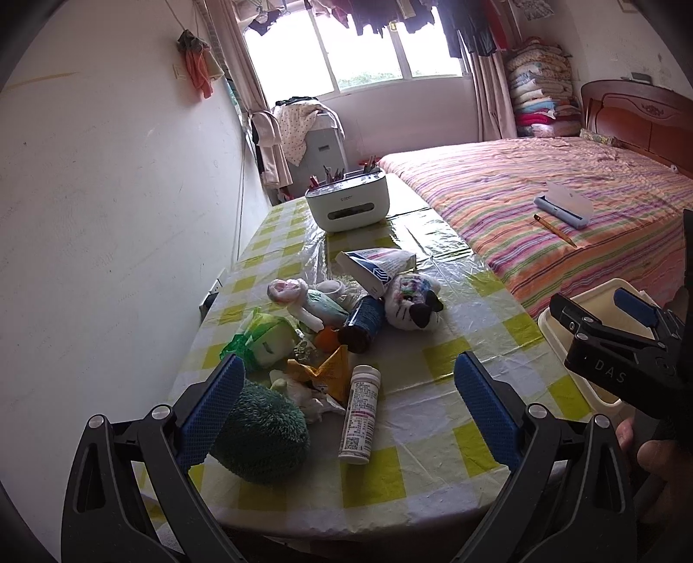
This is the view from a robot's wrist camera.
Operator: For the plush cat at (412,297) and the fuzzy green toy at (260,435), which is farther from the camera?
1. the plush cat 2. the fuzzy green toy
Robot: 1
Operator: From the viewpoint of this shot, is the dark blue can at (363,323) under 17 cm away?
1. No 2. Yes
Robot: 1
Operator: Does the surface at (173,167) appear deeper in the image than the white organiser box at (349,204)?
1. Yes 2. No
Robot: 1
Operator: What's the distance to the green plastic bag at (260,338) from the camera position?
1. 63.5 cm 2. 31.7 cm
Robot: 2
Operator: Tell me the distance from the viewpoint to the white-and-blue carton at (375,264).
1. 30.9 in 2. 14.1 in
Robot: 2
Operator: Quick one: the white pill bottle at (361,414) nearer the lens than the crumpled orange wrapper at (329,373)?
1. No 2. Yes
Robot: 2
